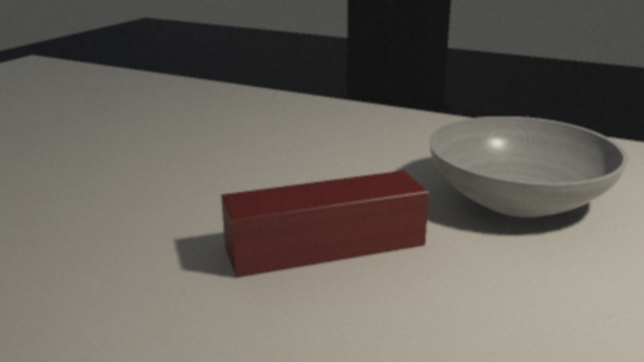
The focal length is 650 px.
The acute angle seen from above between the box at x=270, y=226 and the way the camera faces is 72 degrees.
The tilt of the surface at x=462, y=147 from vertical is 39 degrees.
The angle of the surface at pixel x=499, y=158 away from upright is 51 degrees.
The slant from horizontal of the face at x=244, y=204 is 0 degrees.
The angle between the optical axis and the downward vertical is 66 degrees.
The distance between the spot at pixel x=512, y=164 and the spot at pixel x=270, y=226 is 31.1 cm.
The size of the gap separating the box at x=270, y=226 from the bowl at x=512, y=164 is 3.8 cm.
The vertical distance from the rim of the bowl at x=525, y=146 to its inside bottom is 5.4 cm.
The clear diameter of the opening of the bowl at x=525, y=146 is 17.6 cm.
